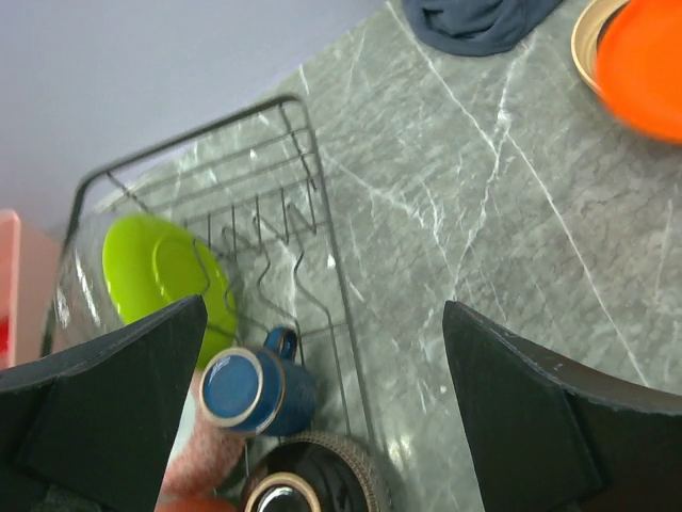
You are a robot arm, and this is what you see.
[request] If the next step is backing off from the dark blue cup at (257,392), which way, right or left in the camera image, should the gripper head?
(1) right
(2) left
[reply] 1
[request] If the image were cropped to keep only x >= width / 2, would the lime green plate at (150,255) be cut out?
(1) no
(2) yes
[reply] 2
